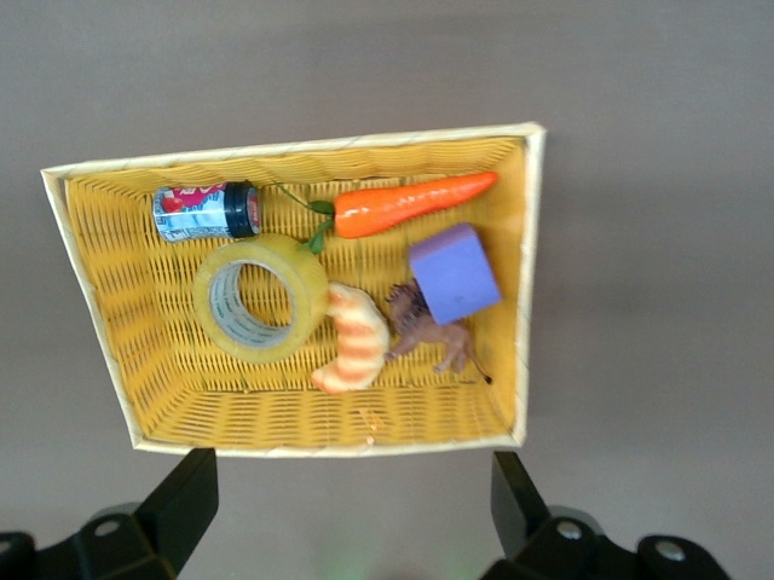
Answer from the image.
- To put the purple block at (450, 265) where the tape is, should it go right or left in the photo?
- left
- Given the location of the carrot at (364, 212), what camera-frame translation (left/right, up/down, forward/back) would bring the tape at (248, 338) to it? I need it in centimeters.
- 10.8 cm to the right, then 10.9 cm up, then 3.7 cm back
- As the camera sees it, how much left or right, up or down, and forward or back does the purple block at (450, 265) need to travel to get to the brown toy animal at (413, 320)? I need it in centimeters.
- 2.9 cm to the left, then 4.9 cm down, then 4.7 cm forward
